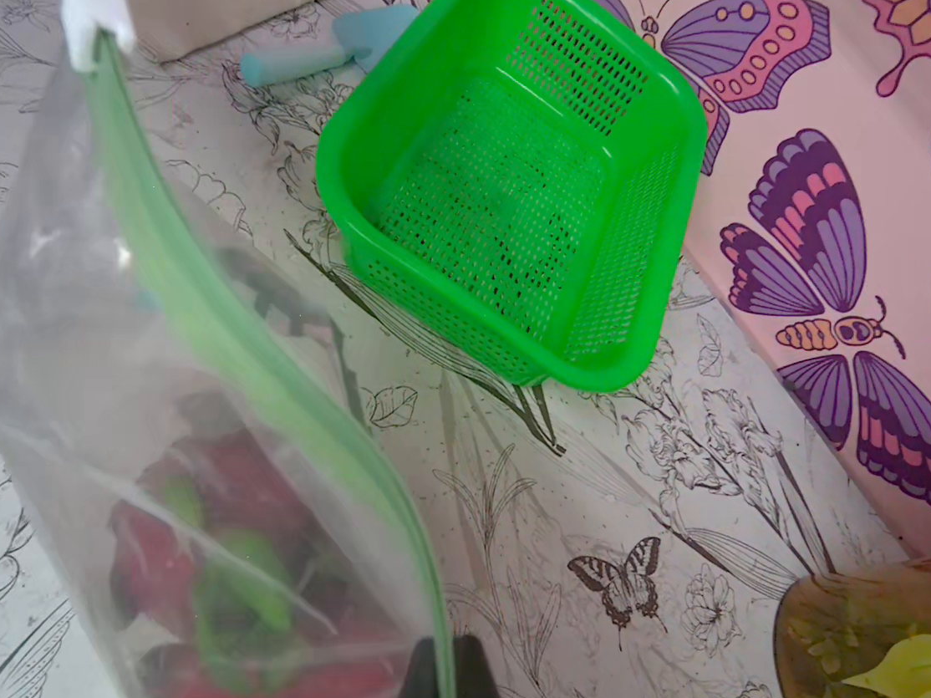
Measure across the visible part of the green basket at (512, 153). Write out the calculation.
Actual span ~ 26.6 cm
Opposite edges: (377, 66), (671, 283)
Span in pixels = sqrt((671 - 377)**2 + (283 - 66)**2) = 365 px
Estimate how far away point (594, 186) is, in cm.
58.9
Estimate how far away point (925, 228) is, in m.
0.481
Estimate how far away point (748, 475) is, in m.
0.522
